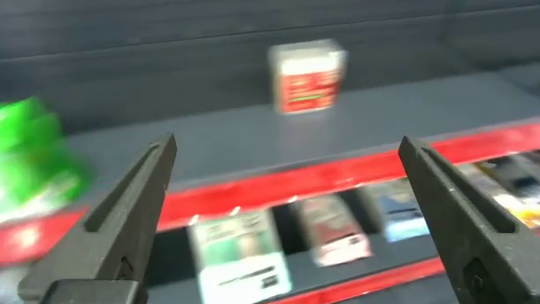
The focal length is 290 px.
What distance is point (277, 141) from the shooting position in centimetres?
39.8

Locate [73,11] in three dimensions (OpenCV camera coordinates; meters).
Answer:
(-0.325, -0.232, 0.484)

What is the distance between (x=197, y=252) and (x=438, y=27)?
28.52 inches

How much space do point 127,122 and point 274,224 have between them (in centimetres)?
45.4

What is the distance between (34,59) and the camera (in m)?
0.513

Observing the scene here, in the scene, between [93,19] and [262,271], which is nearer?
[93,19]

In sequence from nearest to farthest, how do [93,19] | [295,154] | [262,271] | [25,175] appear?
1. [25,175]
2. [295,154]
3. [93,19]
4. [262,271]

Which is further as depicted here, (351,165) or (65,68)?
(65,68)

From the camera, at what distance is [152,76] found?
0.550 metres

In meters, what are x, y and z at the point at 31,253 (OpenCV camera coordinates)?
(-0.274, 0.116, 0.332)

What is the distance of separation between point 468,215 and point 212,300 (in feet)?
2.061

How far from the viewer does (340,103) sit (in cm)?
45.5

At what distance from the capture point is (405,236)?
733 millimetres

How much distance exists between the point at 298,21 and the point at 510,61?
1.329ft

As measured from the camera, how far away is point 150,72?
0.563 meters

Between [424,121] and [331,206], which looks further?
[331,206]

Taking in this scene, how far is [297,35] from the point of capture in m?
0.588

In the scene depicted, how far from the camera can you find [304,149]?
14.92 inches

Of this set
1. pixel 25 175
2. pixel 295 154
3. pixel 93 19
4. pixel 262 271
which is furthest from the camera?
pixel 262 271

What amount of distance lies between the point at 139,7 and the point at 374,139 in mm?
446

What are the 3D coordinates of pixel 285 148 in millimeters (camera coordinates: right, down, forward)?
(20, -4, 384)

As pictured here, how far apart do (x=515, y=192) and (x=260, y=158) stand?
75.7 cm

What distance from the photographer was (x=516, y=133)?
0.413 m
